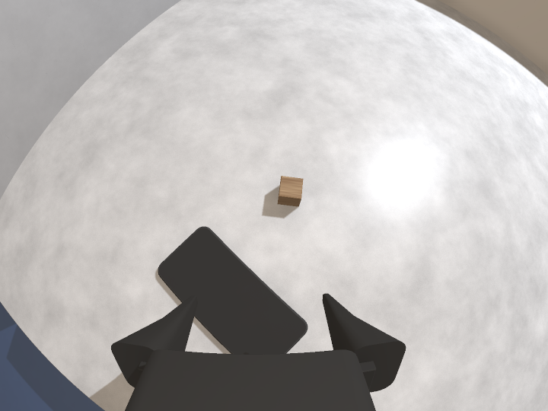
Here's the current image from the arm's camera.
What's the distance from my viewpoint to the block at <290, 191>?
27.1 centimeters
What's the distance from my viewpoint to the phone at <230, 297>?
24.5 centimeters
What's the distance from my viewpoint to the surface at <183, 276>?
25.0 centimeters
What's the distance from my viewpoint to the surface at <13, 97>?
30.2 centimeters
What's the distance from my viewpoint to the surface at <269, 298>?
24.7 centimeters
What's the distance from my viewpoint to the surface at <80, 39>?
38.1 centimeters
